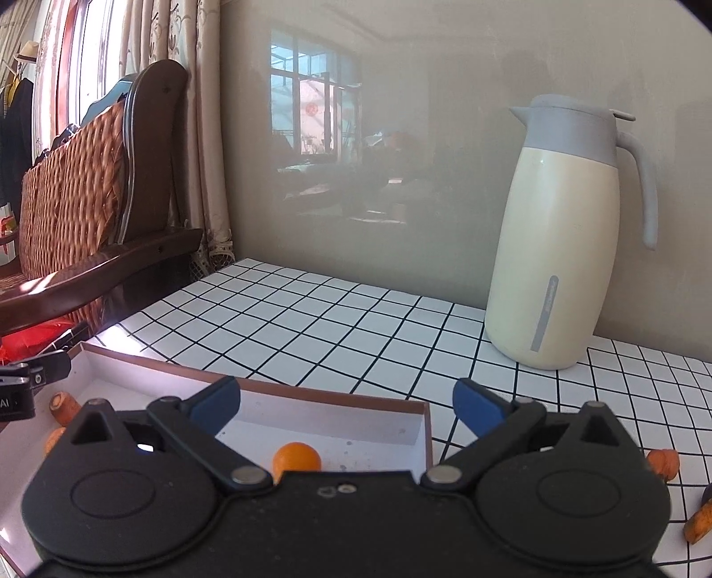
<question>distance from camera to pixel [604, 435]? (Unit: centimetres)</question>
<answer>6.6</answer>
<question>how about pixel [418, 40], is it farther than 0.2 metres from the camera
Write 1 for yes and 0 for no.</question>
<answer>1</answer>
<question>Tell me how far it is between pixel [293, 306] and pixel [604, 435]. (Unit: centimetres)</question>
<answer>39.5</answer>
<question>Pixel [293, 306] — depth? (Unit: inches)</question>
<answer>17.1</answer>
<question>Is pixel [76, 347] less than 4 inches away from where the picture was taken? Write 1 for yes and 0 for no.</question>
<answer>0</answer>
